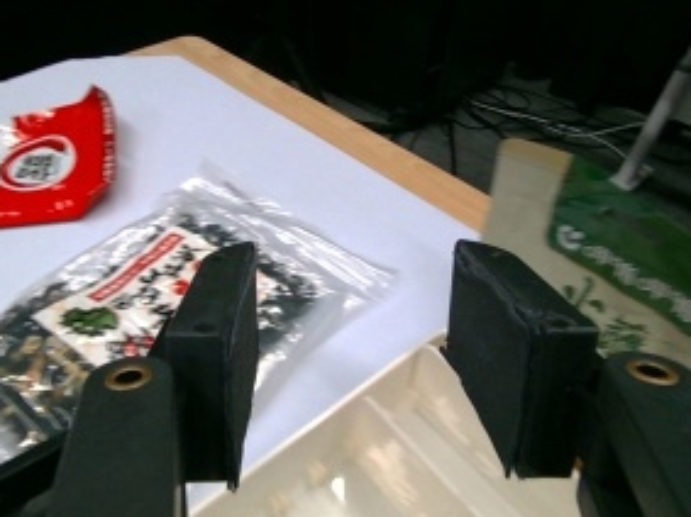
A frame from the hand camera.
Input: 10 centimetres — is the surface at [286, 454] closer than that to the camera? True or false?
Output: False
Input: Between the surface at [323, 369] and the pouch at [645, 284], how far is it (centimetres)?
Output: Approx. 19.1 centimetres
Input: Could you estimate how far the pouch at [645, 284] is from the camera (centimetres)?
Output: Approx. 21.8 centimetres
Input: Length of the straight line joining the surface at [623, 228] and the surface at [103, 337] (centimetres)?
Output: Approx. 27.6 centimetres
